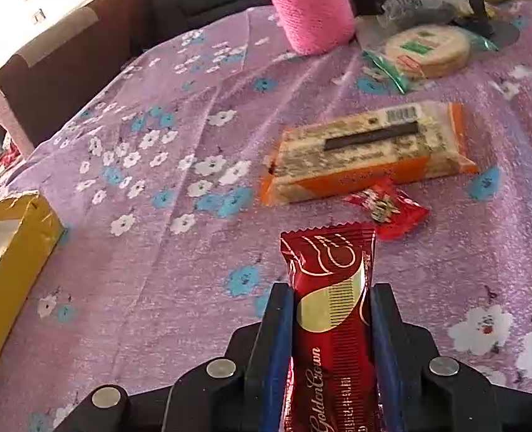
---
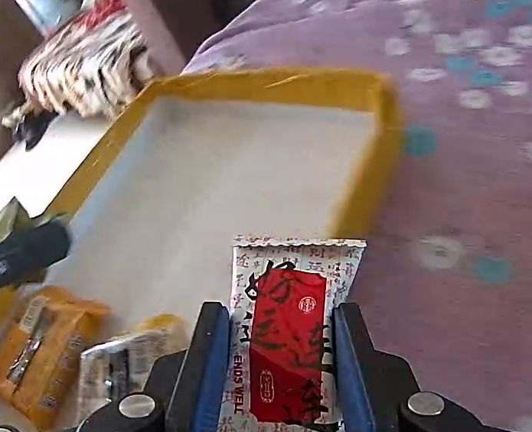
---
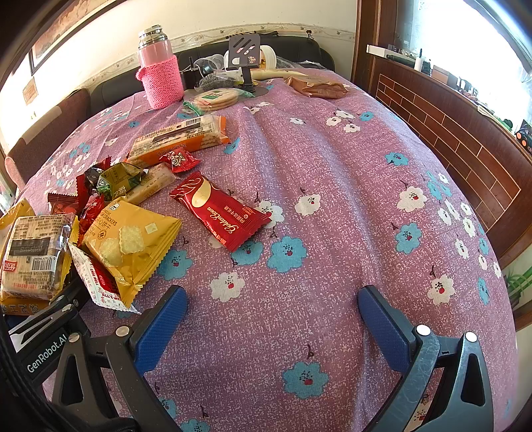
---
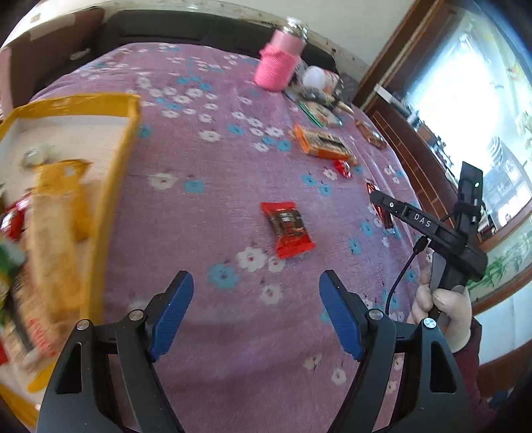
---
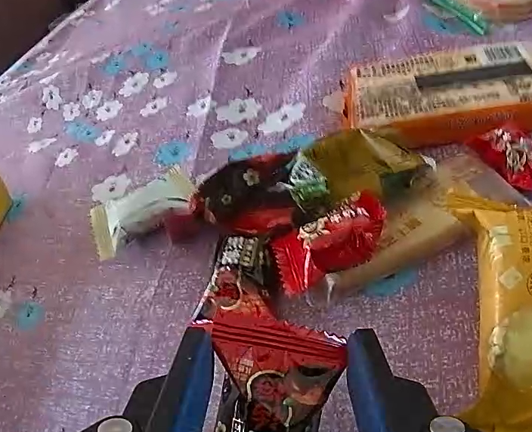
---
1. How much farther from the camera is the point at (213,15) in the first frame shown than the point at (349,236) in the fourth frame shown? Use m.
1.234 meters
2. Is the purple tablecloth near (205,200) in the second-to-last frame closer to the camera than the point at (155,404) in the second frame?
no
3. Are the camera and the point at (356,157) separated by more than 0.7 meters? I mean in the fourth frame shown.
no
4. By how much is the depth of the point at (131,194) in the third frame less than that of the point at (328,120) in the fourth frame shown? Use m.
0.233 meters
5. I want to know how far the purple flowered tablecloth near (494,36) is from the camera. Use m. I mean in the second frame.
0.312 meters
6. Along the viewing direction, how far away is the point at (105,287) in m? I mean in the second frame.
0.316 meters
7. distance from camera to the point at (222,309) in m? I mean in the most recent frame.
0.163 meters
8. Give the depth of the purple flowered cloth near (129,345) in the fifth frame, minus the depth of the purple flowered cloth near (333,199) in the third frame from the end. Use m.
0.036 meters
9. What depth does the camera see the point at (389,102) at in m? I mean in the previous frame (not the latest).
0.948 meters
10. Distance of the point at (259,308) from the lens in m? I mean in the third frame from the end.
0.105 meters
